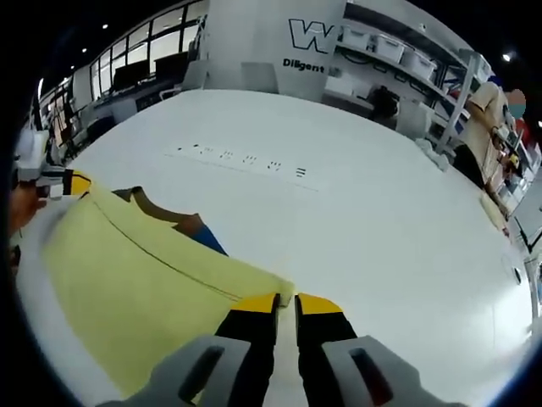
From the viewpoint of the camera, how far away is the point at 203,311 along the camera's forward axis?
0.374ft

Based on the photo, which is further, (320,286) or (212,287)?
(320,286)

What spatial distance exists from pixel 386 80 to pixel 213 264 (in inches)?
103.23

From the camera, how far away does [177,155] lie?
10.50 inches

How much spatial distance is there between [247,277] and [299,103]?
2.175ft

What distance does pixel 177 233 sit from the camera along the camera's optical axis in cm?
16.0

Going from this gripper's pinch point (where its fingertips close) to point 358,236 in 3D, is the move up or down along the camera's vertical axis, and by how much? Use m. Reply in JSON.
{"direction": "up", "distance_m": 0.026}

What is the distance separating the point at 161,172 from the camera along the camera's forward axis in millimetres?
232

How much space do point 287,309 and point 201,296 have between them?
7.2cm

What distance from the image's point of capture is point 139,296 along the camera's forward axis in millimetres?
108

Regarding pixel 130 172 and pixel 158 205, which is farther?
pixel 130 172

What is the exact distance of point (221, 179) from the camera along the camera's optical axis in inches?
9.32

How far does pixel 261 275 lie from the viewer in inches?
5.52

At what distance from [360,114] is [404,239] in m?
1.956

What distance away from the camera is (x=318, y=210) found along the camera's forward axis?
221 millimetres

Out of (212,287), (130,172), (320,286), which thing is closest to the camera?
(212,287)

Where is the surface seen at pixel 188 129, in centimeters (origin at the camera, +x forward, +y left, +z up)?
(34.4, 21.8, 19.3)

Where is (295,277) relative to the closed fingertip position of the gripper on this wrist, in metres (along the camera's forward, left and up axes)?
(0.032, -0.002, -0.006)

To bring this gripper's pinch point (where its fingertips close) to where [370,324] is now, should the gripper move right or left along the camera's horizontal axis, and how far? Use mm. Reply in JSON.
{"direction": "right", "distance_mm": 74}

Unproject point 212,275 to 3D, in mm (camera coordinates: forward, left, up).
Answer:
(136, 58, -54)

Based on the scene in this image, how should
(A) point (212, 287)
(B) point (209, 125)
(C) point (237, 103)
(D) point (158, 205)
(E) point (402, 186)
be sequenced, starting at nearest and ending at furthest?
(A) point (212, 287) < (D) point (158, 205) < (E) point (402, 186) < (B) point (209, 125) < (C) point (237, 103)

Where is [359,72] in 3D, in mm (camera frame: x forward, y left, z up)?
(1566, -974, 1749)

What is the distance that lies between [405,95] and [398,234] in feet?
8.390

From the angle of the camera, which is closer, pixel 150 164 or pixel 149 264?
pixel 149 264

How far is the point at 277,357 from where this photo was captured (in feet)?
0.353

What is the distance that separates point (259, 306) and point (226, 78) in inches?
102.33

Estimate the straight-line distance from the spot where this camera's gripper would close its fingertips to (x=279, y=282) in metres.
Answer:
0.016
